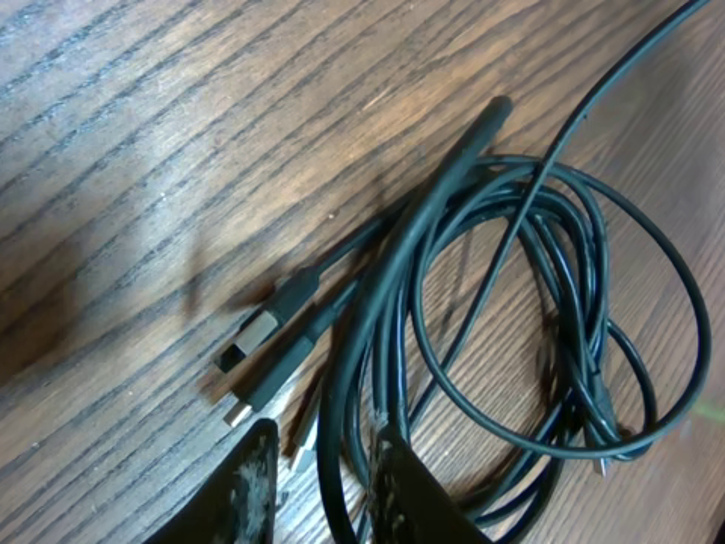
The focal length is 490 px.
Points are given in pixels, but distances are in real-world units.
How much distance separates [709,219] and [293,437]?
0.26 metres

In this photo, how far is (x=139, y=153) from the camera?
10.9 centimetres

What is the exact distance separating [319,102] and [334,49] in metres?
0.01

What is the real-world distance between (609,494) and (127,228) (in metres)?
0.26

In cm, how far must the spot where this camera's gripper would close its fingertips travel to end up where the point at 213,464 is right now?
5.0

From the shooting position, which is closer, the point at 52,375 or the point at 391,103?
the point at 52,375

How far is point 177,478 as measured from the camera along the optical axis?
4.85 inches

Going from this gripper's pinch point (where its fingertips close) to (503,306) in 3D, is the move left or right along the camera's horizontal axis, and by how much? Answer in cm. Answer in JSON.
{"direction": "right", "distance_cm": 6.0}

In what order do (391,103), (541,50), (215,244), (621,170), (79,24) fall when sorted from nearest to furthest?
1. (79,24)
2. (215,244)
3. (391,103)
4. (541,50)
5. (621,170)

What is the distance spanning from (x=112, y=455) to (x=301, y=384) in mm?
52

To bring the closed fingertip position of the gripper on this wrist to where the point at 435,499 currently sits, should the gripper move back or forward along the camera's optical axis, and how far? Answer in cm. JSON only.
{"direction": "back", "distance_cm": 3.0}

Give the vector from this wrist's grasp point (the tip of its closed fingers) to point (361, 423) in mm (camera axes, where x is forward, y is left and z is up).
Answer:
(60, -7, -14)

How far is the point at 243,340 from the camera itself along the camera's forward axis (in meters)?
0.12

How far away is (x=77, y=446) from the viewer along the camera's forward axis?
4.27 inches

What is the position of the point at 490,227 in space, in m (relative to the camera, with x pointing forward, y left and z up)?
(0.178, -0.045, 0.016)

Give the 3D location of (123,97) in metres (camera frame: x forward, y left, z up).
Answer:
(0.105, 0.053, 0.039)

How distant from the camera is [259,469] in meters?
0.08

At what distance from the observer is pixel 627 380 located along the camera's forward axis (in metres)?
0.25

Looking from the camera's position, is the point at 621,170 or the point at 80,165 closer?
the point at 80,165

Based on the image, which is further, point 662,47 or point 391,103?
point 662,47

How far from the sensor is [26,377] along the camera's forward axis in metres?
0.10

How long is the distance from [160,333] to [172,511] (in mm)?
48

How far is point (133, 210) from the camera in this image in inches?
4.31

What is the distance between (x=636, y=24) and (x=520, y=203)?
0.11m

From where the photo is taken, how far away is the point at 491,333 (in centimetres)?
18.5

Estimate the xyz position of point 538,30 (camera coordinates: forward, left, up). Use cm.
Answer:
(18.0, -6.3, 8.6)

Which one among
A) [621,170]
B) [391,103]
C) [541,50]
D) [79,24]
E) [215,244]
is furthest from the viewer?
[621,170]
